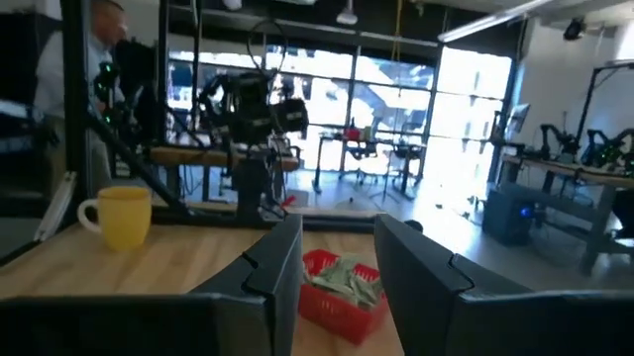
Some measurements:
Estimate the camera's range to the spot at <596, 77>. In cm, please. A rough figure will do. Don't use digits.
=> Three hundred forty-seven centimetres.
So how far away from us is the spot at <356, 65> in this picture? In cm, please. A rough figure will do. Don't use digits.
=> Four hundred fifty-six centimetres.
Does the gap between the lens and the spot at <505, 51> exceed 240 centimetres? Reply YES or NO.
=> YES.
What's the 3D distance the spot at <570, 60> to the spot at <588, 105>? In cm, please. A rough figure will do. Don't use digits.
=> Seventy-five centimetres.
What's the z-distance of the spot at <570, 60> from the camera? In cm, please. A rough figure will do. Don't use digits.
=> Three hundred eighty-six centimetres.
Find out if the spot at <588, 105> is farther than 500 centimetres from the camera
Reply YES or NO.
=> NO.
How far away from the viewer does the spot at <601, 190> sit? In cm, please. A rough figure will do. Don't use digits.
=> Two hundred eighty-one centimetres.
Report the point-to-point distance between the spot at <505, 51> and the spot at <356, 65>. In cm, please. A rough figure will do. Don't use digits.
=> Two hundred fifteen centimetres.
